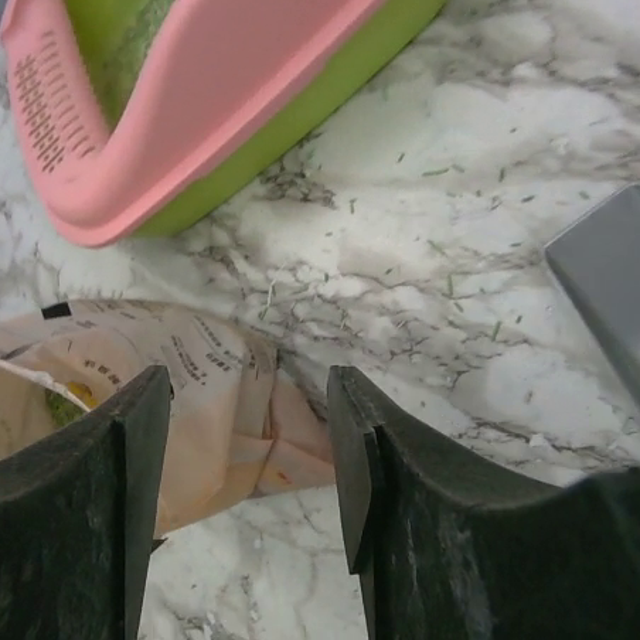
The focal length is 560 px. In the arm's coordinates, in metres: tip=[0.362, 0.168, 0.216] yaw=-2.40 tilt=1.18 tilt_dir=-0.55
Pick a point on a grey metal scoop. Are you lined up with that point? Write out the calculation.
Grey metal scoop: at (637, 266)
Spot straight below the gripper: (455, 398)
Offset right in the image ≈ 0.095 m
Offset up in the image ≈ 0.057 m
Image right, in the arm's axes = (cos(yaw), sin(yaw)) = (cos(-2.40), sin(-2.40)) = (-0.737, -0.675)
Image up, in the arm's axes = (-sin(yaw), cos(yaw)) = (0.675, -0.737)
Move = offset right × image right + offset up × image up = 0.095 × (-0.737, -0.675) + 0.057 × (0.675, -0.737) = (-0.032, -0.106) m
New position = tip + move = (0.362, 0.168) + (-0.032, -0.106) = (0.330, 0.062) m
Distance to move = √((-0.032)² + (-0.106)²) = 0.111 m
Lined up (within 0.02 m)? 0.111 ≥ 0.02, so no
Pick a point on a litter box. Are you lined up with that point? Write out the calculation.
Litter box: at (163, 80)
Spot straight below the gripper: (455, 398)
Offset right in the image ≈ -0.106 m
Offset up in the image ≈ 0.167 m
Image right, in the arm's axes = (cos(yaw), sin(yaw)) = (cos(-2.40), sin(-2.40)) = (-0.737, -0.675)
Image up, in the arm's axes = (-sin(yaw), cos(yaw)) = (0.675, -0.737)
Move = offset right × image right + offset up × image up = -0.106 × (-0.737, -0.675) + 0.167 × (0.675, -0.737) = (0.191, -0.052) m
New position = tip + move = (0.362, 0.168) + (0.191, -0.052) = (0.553, 0.116) m
Distance to move = √(0.191² + (-0.052)²) = 0.198 m
Lined up (within 0.02 m)? 0.198 ≥ 0.02, so no
